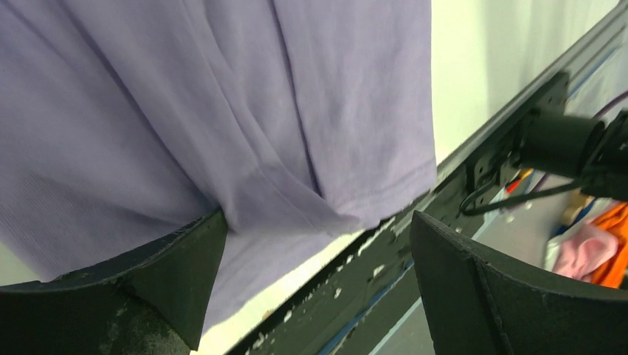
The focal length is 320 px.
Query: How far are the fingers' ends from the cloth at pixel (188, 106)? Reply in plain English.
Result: roughly 2.9 inches
